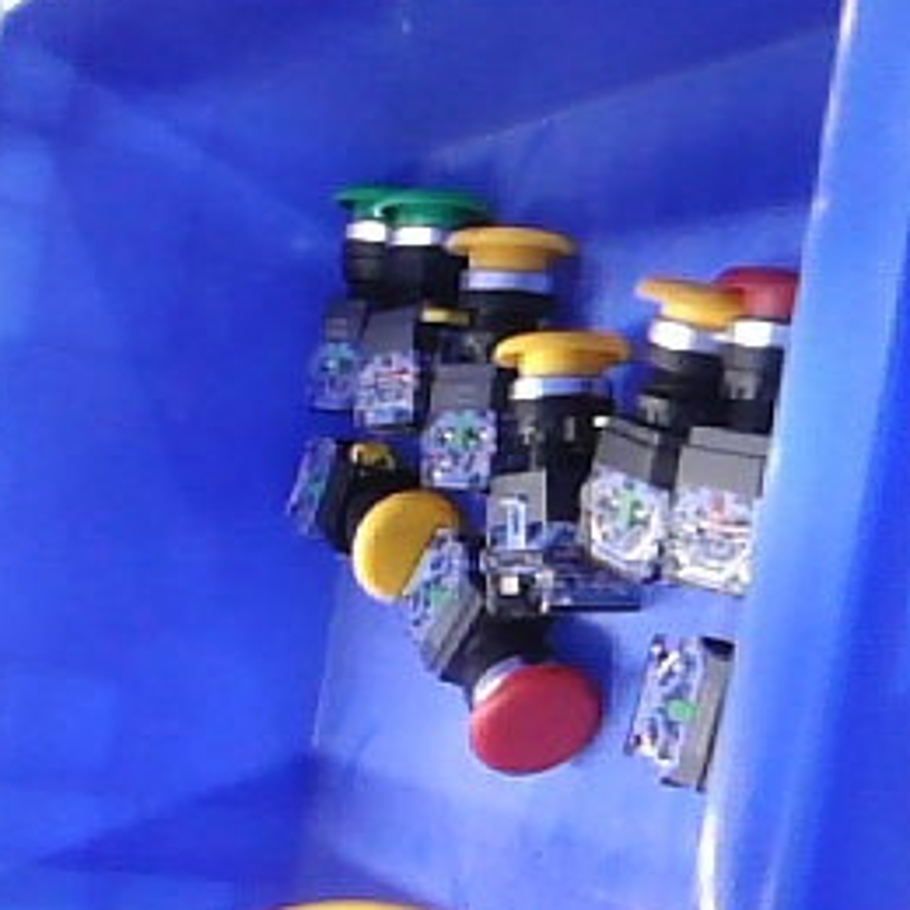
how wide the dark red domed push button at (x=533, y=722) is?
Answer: Around 35 millimetres, I'd say.
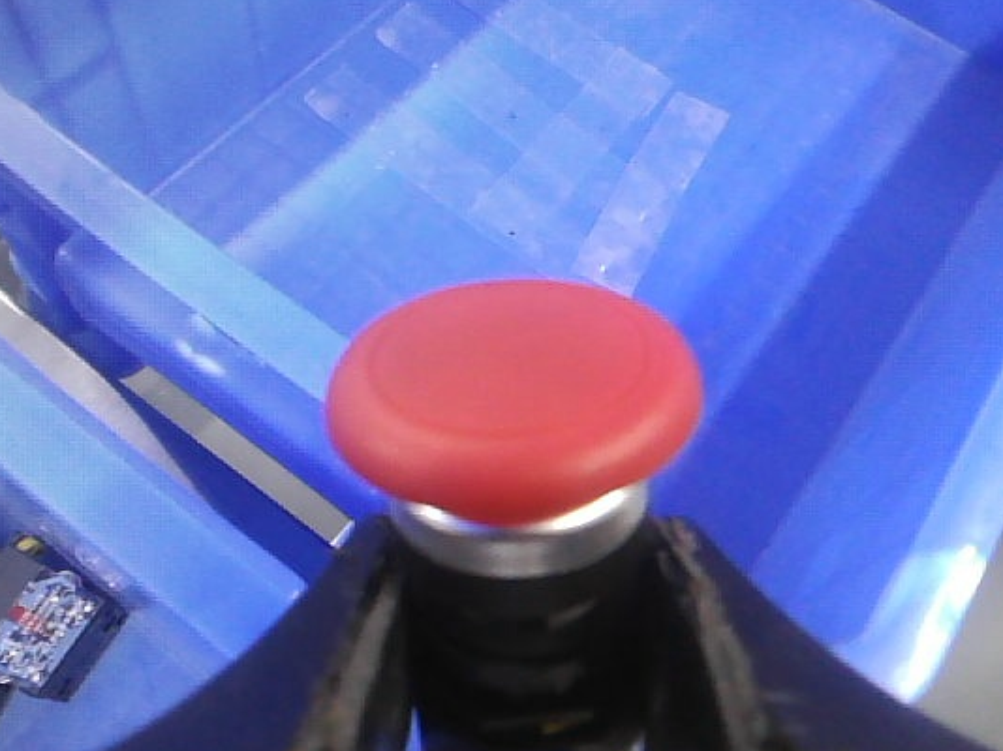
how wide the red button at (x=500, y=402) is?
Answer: Around 39 millimetres, I'd say.
